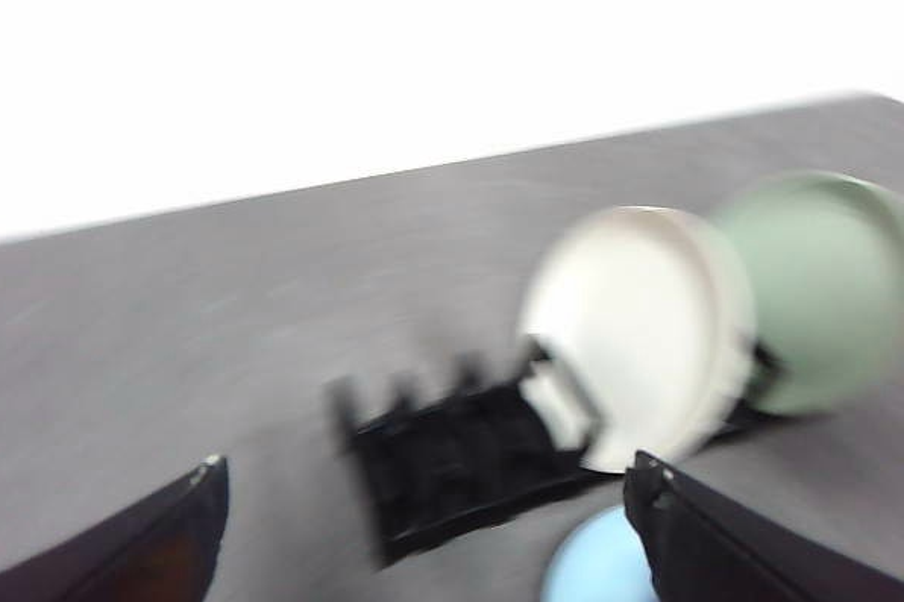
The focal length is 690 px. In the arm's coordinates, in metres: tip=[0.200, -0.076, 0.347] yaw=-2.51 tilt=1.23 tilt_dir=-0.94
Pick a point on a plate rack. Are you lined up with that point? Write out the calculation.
Plate rack: at (457, 466)
Spot straight below the gripper: below the picture
Offset right in the picture ≈ 0.018 m
Offset up in the picture ≈ 0.258 m
Picture right, in the arm's axes = (cos(yaw), sin(yaw)) = (cos(-2.51), sin(-2.51)) = (-0.807, -0.590)
Picture up, in the arm's axes = (-sin(yaw), cos(yaw)) = (0.590, -0.807)
Move = offset right × picture right + offset up × picture up = 0.018 × (-0.807, -0.590) + 0.258 × (0.590, -0.807) = (0.138, -0.219) m
Target = tip + move = (0.200, -0.076) + (0.138, -0.219) = (0.338, -0.295) m
Length of the move = √(0.138² + (-0.219)²) = 0.259 m
Lined up (within 0.02 m)? 0.259 ≥ 0.02, so no
